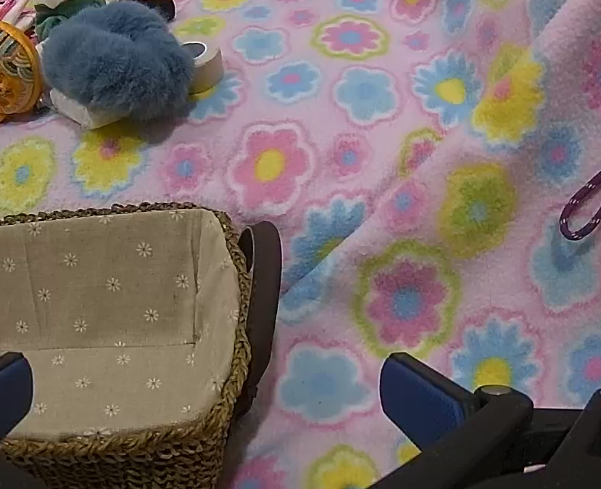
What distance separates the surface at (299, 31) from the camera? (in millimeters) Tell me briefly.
Along the camera's viewing axis, the surface at (299, 31) is 451mm out.

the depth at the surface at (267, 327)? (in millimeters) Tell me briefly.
In camera coordinates, the surface at (267, 327) has a depth of 234mm.

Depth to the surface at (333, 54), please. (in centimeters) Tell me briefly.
The surface at (333, 54) sits 41.5cm from the camera.

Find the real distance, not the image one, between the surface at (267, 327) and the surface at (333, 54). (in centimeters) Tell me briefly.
Measured in 3D, the distance from the surface at (267, 327) to the surface at (333, 54) is 26.3cm.

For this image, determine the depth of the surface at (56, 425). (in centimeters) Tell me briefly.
The surface at (56, 425) sits 28.6cm from the camera.

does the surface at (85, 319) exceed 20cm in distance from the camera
yes

